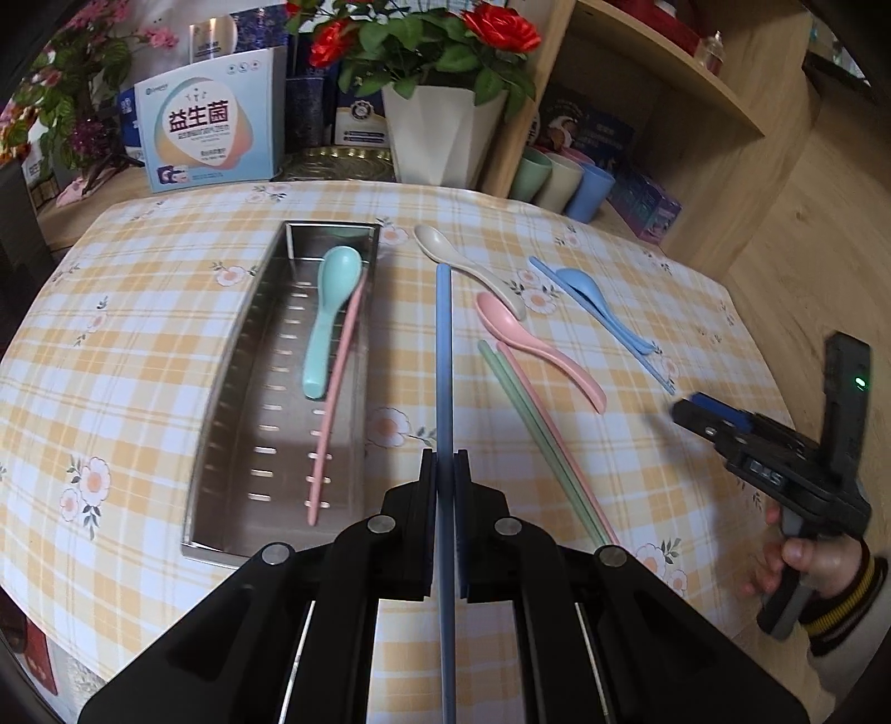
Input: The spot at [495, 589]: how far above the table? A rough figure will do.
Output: 5 inches.
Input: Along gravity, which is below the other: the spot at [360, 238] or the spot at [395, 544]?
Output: The spot at [360, 238].
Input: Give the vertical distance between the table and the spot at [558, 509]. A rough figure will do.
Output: 0 inches.
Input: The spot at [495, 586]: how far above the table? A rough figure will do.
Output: 5 inches.
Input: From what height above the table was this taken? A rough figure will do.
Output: 8 inches.
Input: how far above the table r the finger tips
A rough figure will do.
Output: 3 inches.
